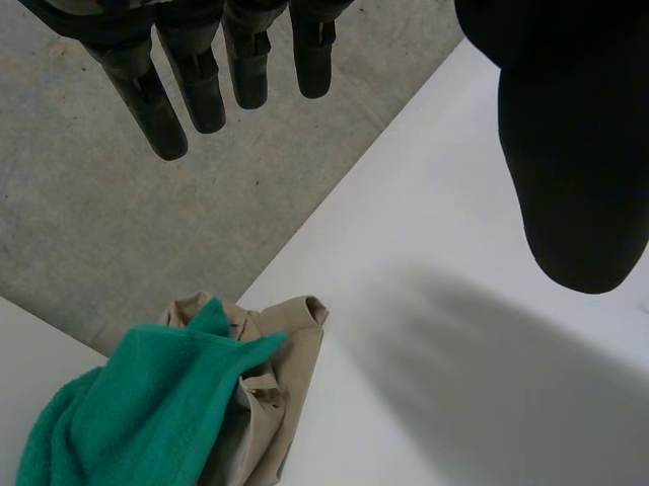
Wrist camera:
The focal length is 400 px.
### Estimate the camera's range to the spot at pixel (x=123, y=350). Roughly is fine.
Approx. 0.40 meters

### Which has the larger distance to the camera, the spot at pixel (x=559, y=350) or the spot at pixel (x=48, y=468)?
The spot at pixel (x=48, y=468)

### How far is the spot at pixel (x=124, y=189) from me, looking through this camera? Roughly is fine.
Approx. 0.58 meters

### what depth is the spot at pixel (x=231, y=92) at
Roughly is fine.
Approx. 0.58 meters

